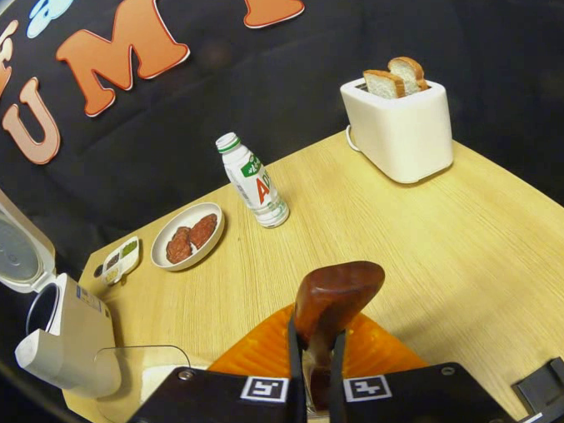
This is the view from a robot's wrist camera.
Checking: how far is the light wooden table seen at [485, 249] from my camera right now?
~25.5 cm
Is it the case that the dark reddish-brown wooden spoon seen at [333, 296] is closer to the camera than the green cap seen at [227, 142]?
yes
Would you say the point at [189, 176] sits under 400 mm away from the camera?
no
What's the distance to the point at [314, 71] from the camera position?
~61.1 cm
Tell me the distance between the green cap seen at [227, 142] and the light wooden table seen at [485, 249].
~40.3 cm
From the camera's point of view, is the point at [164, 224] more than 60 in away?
no
